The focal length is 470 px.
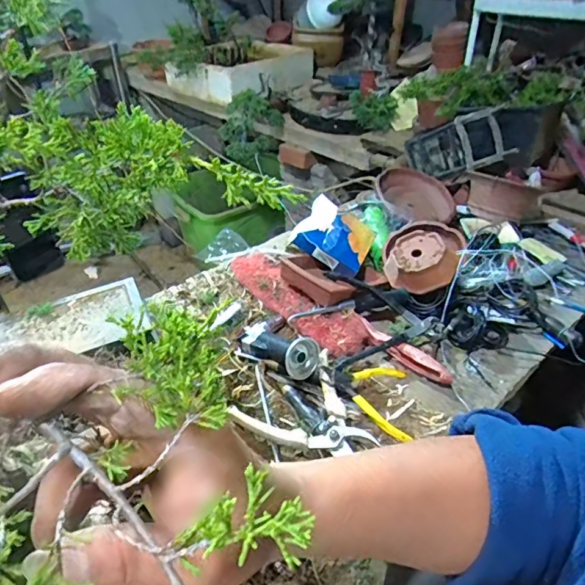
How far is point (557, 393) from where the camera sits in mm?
1088

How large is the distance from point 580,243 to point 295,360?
1.860ft

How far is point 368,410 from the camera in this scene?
0.54 m

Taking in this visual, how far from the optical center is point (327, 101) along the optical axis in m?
1.37

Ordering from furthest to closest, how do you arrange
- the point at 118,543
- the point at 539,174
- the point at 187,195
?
the point at 187,195 → the point at 539,174 → the point at 118,543

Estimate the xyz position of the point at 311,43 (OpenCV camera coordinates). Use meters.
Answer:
(0.071, -0.926, 1.754)

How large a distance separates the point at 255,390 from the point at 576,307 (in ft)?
1.62

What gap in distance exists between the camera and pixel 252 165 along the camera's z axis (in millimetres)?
1546

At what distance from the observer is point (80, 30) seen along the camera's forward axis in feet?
5.96

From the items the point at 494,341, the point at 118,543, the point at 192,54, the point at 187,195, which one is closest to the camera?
the point at 118,543

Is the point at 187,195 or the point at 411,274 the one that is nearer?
the point at 411,274

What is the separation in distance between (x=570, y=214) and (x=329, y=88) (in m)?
0.85

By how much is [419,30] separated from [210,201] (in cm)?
147.0

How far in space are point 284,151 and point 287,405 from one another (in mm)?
1085

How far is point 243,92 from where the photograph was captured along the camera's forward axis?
4.417 feet

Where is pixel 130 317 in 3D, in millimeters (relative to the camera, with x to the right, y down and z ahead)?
(-218, 33, 634)

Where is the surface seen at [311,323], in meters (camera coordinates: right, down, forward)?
(0.026, 0.042, 0.648)

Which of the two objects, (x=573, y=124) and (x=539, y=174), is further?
(x=573, y=124)

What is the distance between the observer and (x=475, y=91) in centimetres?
101.3

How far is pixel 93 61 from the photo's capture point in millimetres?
2094

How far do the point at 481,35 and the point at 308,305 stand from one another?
1212 millimetres

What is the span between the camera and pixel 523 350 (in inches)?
24.81

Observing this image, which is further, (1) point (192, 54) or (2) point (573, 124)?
(1) point (192, 54)
